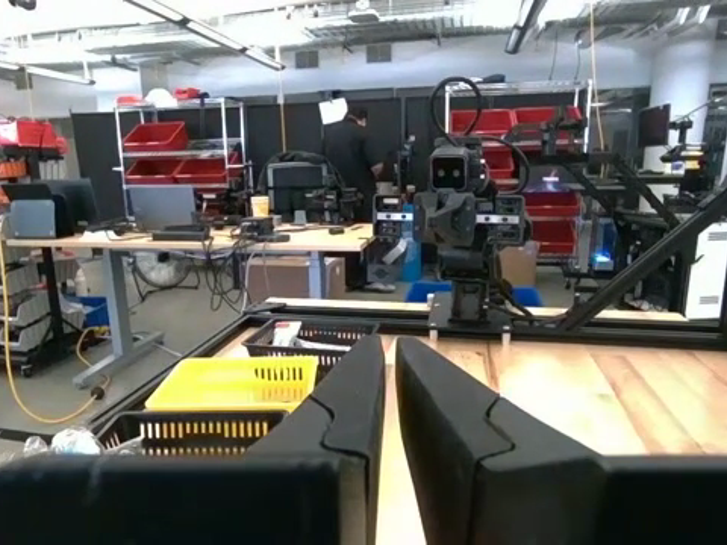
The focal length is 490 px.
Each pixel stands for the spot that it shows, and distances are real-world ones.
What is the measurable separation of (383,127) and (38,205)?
265.4 cm

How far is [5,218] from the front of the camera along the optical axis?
2353mm

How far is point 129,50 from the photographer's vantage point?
15.114 ft

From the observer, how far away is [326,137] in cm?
369.6

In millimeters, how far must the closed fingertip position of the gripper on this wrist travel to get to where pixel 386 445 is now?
391

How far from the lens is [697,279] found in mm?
2629

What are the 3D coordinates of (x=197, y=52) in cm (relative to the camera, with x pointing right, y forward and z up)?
(-159.4, 464.7, 211.3)

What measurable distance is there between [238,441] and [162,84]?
5.090 metres

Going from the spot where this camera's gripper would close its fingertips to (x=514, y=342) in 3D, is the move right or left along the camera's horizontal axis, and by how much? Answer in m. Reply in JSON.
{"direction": "right", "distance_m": 0.216}

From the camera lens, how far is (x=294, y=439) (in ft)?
0.205

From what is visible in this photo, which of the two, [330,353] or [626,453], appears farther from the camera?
[330,353]

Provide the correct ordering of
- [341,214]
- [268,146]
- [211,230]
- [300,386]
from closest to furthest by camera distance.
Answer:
[300,386] < [211,230] < [341,214] < [268,146]

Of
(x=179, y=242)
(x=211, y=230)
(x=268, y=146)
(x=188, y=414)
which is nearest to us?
(x=188, y=414)

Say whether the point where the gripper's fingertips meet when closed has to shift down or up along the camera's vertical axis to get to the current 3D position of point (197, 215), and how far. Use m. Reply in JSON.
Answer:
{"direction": "up", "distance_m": 0.310}

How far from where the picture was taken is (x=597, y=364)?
2.147ft

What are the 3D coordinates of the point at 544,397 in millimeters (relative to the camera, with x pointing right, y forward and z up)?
(206, 564, -143)

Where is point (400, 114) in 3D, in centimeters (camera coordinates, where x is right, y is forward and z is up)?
(30.4, 410.4, 131.5)

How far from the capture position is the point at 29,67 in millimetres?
4498

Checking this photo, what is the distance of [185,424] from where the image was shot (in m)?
0.427

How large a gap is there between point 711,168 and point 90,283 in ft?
13.167

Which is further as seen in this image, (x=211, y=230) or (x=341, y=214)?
(x=341, y=214)

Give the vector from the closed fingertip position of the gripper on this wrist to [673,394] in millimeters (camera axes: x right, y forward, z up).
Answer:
(349, 460, -120)

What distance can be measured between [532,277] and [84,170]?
405.6cm

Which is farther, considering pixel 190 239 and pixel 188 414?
pixel 190 239

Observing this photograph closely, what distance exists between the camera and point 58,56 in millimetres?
4538

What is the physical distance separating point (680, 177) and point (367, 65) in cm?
282.7

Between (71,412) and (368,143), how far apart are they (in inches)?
112.27
